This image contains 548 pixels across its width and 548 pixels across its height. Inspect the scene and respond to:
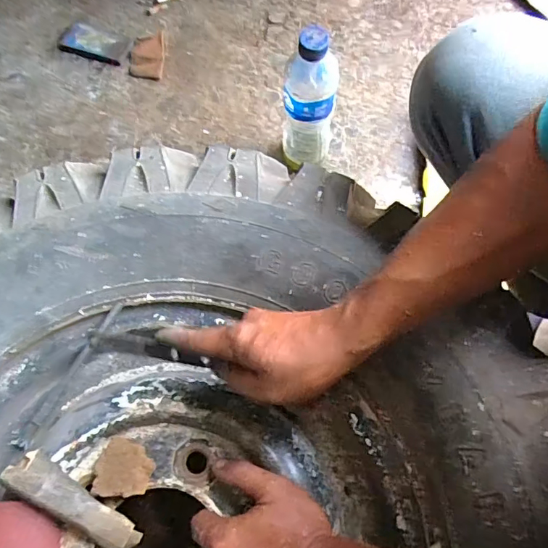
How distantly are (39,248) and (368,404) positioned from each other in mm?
329

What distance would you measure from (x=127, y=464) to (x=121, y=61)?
602 mm

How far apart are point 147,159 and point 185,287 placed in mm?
140

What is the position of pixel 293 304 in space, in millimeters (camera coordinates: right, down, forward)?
(18, 28, 446)

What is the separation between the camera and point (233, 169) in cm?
48.6

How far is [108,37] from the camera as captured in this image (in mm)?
763

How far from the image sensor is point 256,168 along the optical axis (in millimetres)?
488

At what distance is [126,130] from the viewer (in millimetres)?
719

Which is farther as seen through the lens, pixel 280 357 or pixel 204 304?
pixel 204 304

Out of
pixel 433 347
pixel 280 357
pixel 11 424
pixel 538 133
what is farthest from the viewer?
pixel 11 424

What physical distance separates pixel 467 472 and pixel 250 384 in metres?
0.190

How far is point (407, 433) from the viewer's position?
41.0cm

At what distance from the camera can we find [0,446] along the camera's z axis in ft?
1.489

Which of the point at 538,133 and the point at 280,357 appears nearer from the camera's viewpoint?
the point at 538,133

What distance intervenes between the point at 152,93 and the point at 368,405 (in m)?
0.570

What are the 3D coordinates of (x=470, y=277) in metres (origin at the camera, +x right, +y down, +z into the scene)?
(0.132, 0.003, 0.326)

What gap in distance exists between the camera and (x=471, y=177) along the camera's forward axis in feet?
1.056

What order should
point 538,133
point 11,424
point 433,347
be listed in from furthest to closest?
1. point 11,424
2. point 433,347
3. point 538,133

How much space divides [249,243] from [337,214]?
0.089 meters

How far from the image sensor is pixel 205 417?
0.436m

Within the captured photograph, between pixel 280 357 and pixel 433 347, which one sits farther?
pixel 433 347

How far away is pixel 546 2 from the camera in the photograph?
770 mm

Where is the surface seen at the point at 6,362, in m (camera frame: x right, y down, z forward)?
(-0.243, 0.081, 0.441)
